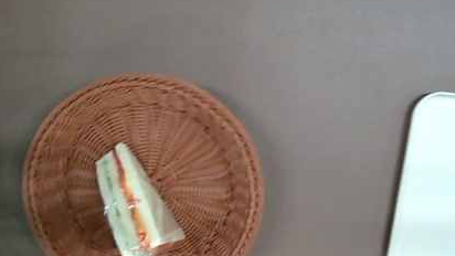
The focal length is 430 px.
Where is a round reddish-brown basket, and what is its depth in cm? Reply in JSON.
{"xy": [197, 153], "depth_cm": 54.9}
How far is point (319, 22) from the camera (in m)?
0.535
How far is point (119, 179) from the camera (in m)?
0.504
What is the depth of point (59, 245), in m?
0.540
